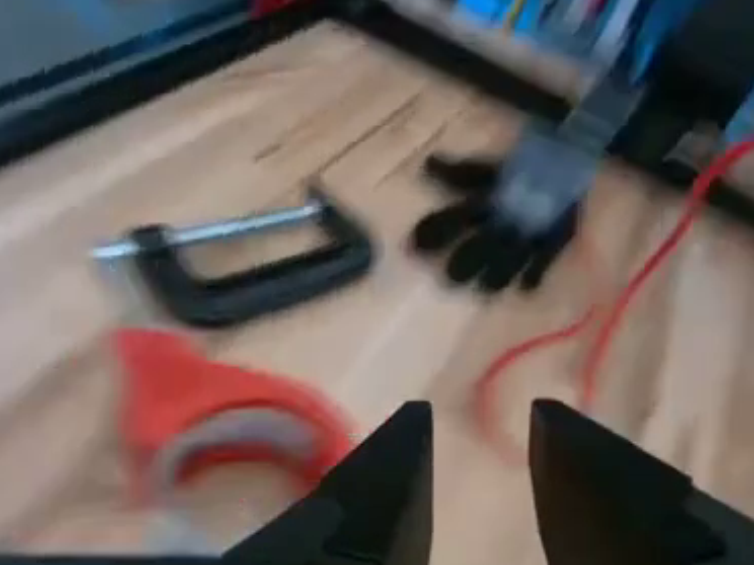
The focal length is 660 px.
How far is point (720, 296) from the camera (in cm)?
54.6
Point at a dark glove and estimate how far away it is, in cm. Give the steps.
Location: (503, 254)
Edges: (437, 210), (561, 247)
Span in the image = sqrt((561 - 437)^2 + (247 - 210)^2) = 129 px
True span ≈ 10.1 cm
Depth = focal length * true span / span in the image = 660 * 10.1 / 129 = 51.7 cm
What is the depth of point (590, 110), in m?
0.662
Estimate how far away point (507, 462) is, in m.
0.377
